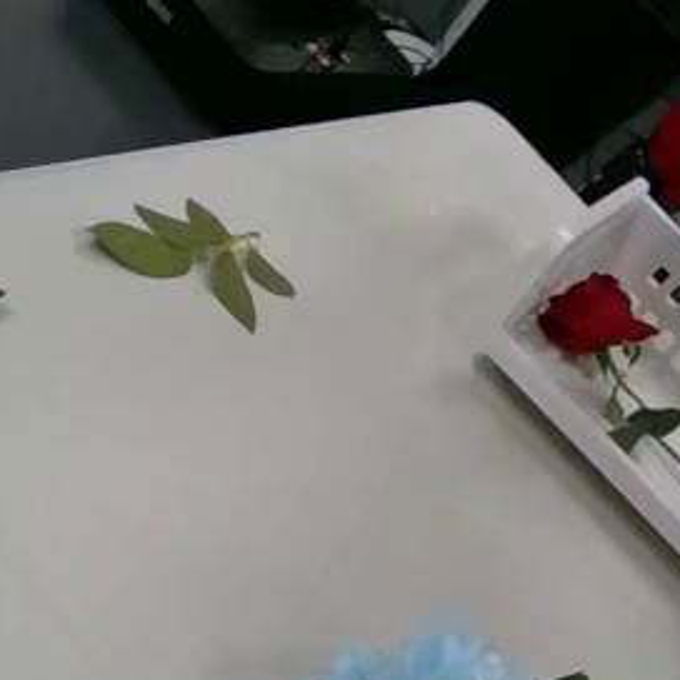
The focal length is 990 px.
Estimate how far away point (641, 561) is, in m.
0.76
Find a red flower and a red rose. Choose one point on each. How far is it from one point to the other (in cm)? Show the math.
Red flower: pixel (673, 151), depth ≈ 117.5 cm
Red rose: pixel (598, 311), depth ≈ 84.2 cm
Offset across the image ≈ 30.7 cm
Depth offset = 117.5 - 84.2 = 33.3 cm
Total distance = √(offset across the image² + depth offset²) = √(30.7² + 33.3²) = 45.3 cm
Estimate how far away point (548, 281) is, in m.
0.79
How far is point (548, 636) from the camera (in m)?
0.65
